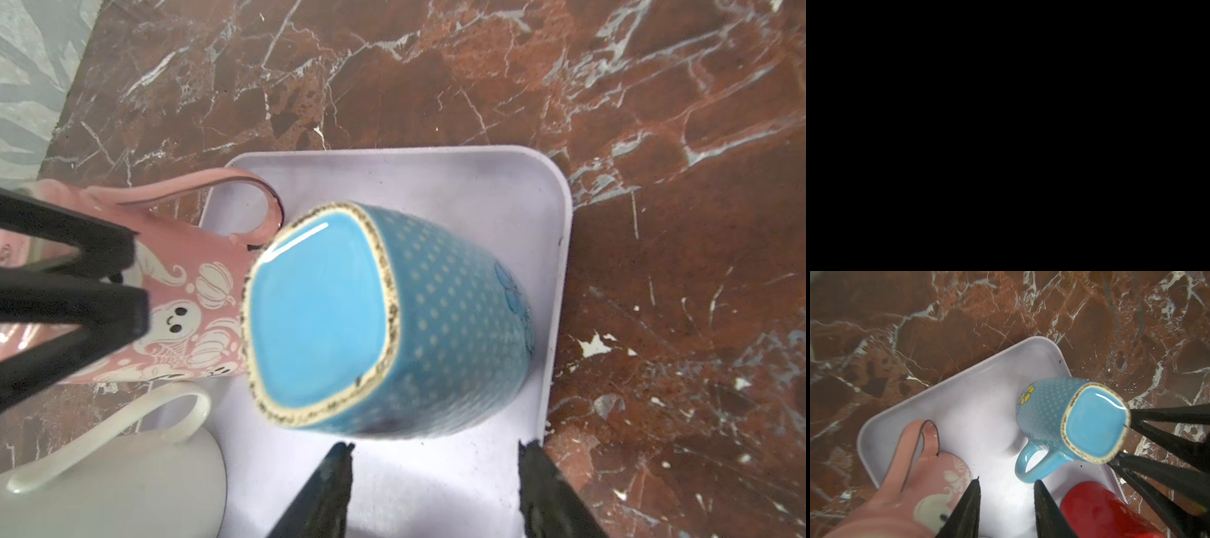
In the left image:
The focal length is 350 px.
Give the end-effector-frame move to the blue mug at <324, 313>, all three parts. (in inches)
left: 1.0 in; up: 1.4 in; forward: 0.5 in
